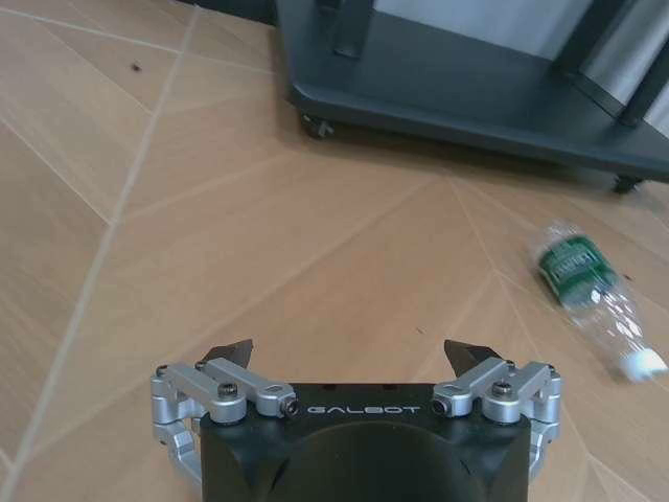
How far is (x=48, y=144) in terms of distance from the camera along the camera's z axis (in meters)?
0.402

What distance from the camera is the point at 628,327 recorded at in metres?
0.408

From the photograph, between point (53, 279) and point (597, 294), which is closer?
point (53, 279)

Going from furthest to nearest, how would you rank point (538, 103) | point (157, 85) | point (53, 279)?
point (538, 103), point (157, 85), point (53, 279)

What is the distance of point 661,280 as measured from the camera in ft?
1.852

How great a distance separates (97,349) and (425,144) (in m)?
0.531

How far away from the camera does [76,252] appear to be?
0.328 meters

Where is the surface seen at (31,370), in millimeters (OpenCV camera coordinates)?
(-191, 74, 259)

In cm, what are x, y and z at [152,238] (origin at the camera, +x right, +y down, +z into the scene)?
(-15.7, -1.4, 36.0)

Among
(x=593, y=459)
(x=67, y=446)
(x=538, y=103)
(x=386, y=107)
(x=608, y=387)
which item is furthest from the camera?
(x=538, y=103)

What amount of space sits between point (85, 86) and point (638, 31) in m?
0.975

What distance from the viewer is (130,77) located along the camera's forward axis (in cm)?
52.9

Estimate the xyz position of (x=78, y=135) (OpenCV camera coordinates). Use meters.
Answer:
(-0.264, -0.125, 0.425)

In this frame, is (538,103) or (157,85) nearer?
(157,85)

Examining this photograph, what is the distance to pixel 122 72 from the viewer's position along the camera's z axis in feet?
1.752

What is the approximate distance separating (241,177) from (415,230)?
20.9cm

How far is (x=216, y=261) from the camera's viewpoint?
0.363 meters

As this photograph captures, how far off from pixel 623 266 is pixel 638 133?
28.5 centimetres

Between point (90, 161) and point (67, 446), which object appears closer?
point (67, 446)

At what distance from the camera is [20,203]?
1.131 feet

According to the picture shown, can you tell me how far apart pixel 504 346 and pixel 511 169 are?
383 millimetres

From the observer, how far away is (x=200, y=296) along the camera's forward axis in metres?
0.334

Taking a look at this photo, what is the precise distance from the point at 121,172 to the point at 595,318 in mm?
513
